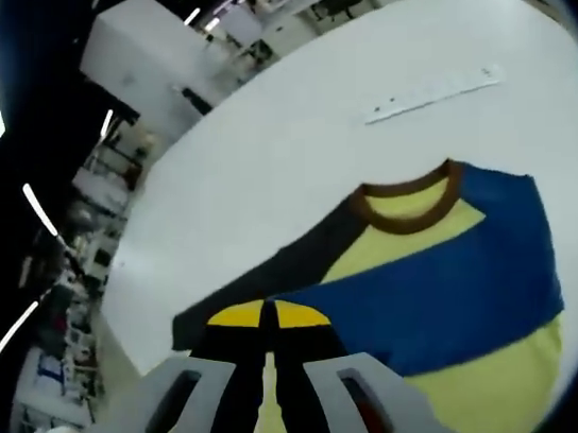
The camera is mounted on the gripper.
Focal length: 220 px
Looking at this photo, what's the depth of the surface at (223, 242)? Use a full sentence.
The depth of the surface at (223, 242) is 43.6cm.

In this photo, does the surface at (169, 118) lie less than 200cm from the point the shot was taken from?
Nope.

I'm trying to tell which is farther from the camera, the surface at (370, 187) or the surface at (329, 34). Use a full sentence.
Comparing the surface at (329, 34) and the surface at (370, 187), the more distant object is the surface at (329, 34).

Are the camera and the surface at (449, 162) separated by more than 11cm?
Yep.

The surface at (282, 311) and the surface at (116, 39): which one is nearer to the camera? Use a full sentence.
Of the surface at (282, 311) and the surface at (116, 39), the shallower in depth is the surface at (282, 311).

